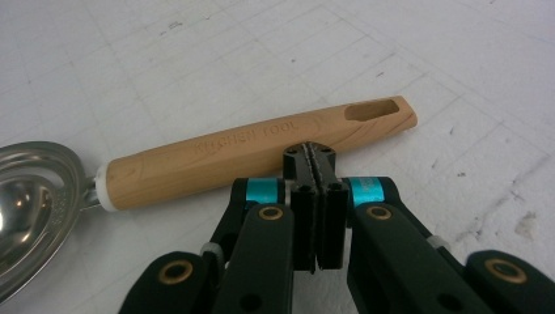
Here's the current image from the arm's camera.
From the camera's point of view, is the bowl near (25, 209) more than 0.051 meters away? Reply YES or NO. YES
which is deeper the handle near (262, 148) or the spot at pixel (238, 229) handle near (262, 148)
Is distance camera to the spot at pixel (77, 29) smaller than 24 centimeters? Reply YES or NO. YES
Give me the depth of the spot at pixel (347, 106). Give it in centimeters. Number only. 9.6
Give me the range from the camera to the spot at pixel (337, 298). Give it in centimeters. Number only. 8.9
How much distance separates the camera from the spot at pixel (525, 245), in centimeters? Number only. 9.1
